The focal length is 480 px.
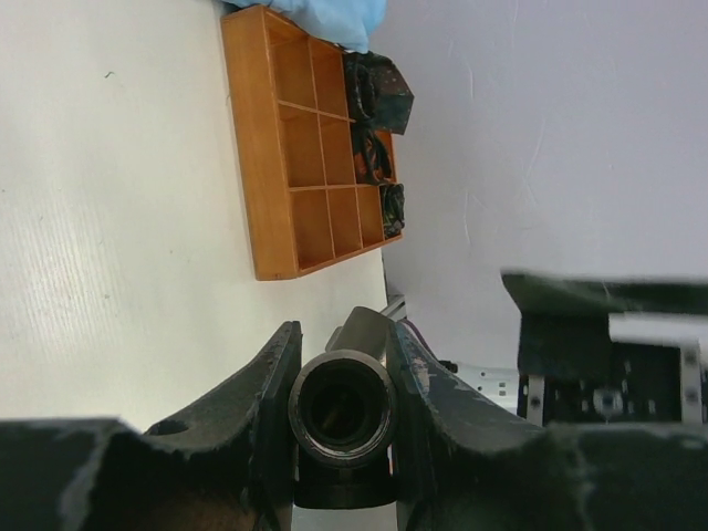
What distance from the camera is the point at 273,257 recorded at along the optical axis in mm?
477

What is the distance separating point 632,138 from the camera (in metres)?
0.728

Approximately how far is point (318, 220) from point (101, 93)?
10.24 inches

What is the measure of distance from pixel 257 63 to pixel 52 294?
0.910ft

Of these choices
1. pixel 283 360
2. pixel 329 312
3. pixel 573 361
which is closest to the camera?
pixel 283 360

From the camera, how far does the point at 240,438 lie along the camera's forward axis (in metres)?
0.064

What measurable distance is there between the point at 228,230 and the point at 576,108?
1.943 feet

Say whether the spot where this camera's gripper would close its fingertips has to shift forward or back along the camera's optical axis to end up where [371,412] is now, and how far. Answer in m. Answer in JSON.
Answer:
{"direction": "back", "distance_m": 0.034}

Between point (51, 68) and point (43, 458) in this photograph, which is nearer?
point (43, 458)

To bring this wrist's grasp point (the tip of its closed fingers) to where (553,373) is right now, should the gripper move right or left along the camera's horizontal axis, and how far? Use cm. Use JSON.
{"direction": "right", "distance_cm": 12.0}

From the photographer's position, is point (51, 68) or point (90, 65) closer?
point (51, 68)

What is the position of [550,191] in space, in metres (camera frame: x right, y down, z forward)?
(0.322, -0.121, 0.785)

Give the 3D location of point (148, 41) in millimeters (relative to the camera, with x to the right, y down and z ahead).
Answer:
(-163, -177, 375)

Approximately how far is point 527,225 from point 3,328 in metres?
0.739

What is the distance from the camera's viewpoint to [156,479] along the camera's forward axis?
0.131 ft

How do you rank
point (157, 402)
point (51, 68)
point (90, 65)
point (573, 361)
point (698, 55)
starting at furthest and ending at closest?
1. point (698, 55)
2. point (157, 402)
3. point (90, 65)
4. point (51, 68)
5. point (573, 361)

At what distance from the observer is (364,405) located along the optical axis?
116mm

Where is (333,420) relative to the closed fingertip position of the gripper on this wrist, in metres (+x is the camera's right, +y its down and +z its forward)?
(-0.002, 0.019, -0.033)

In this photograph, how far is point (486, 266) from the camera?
2.785 ft

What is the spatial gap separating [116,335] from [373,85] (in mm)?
468

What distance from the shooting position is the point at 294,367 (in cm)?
11.2

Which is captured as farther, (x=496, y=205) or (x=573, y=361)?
(x=496, y=205)

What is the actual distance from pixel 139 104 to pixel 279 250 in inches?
7.03

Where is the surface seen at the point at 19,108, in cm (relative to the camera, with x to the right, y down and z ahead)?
(-19.9, -9.3, 28.1)

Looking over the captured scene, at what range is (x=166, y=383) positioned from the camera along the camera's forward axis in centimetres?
37.4

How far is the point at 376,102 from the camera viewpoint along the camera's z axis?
2.141ft

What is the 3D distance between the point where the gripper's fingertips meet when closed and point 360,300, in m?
0.581
